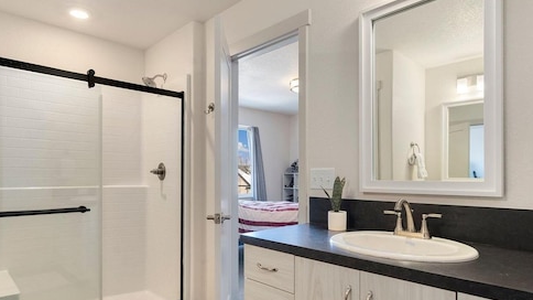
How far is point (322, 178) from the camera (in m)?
1.850
